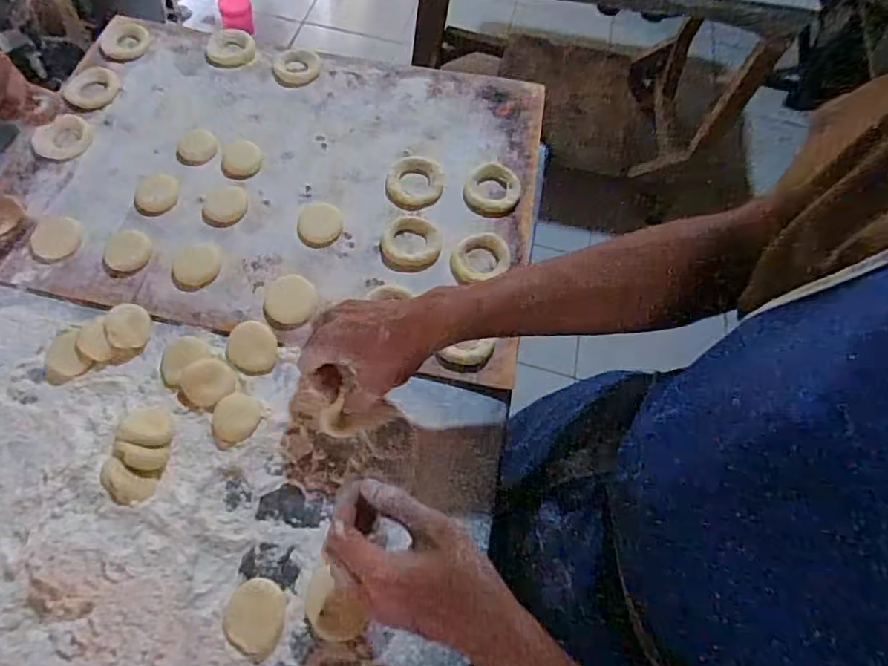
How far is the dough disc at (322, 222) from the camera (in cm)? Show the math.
Edges: (296, 225), (343, 225)
Real size ≈ 5.1 cm
Apparent size = 343 − 296 = 47 px
Focal length ≈ 570 px
Depth = focal length × real size ÷ apparent size = 570 × 5.1 ÷ 47 = 61.9 cm
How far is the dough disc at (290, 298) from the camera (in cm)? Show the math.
Edges: (262, 300), (319, 300)
Real size ≈ 5.6 cm
Apparent size = 319 − 262 = 57 px
Depth = focal length × real size ÷ apparent size = 570 × 5.6 ÷ 57 = 56.0 cm
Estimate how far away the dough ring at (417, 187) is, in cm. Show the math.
Edges: (385, 184), (443, 184)
Real size ≈ 6.6 cm
Apparent size = 443 − 385 = 58 px
Depth = focal length × real size ÷ apparent size = 570 × 6.6 ÷ 58 = 64.9 cm
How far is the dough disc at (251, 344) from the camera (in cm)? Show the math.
Edges: (251, 320), (251, 376)
Real size ≈ 5.3 cm
Apparent size = 376 − 320 = 56 px
Depth = focal length × real size ÷ apparent size = 570 × 5.3 ÷ 56 = 53.9 cm
